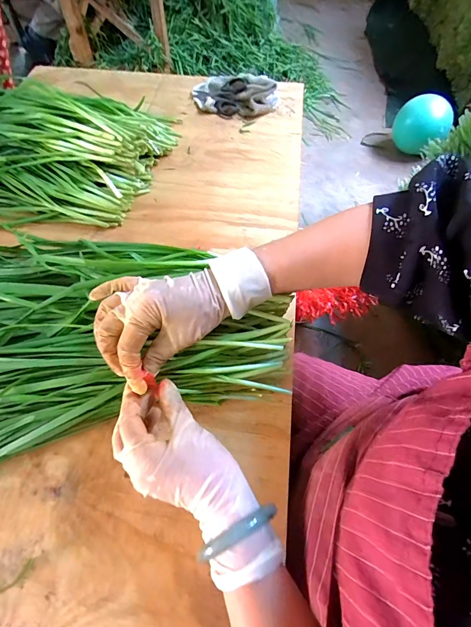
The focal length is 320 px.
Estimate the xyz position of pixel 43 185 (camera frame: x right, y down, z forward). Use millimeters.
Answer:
(-285, -191, 481)

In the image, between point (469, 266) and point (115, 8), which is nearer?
point (469, 266)

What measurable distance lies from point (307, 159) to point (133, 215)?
116.2 cm

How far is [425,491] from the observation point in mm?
168

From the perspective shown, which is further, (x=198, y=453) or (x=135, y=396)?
(x=135, y=396)

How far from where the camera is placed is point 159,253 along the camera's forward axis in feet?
1.29

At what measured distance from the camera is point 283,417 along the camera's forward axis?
361mm

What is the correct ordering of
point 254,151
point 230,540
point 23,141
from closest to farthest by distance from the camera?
point 230,540 → point 23,141 → point 254,151

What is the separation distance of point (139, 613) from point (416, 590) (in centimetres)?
25.2

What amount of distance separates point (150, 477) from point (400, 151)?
174.6cm

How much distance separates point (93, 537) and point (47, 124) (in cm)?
53.9

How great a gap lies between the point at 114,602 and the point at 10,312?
0.30 metres

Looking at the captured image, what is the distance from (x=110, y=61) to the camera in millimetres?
1490

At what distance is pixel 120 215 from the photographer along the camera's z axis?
493mm

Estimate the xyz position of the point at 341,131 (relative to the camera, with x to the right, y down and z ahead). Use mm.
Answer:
(510, -876, 1560)

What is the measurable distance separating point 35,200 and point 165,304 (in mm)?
384

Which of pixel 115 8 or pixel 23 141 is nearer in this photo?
pixel 23 141

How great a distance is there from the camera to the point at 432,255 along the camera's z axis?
240 mm

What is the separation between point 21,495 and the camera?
32.4cm

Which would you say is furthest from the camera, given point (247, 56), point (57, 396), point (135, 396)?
point (247, 56)

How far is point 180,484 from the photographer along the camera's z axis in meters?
0.23

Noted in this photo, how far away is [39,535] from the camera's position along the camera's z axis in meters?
0.31

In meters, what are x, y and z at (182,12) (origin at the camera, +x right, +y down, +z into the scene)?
(-0.256, -1.460, 1.570)
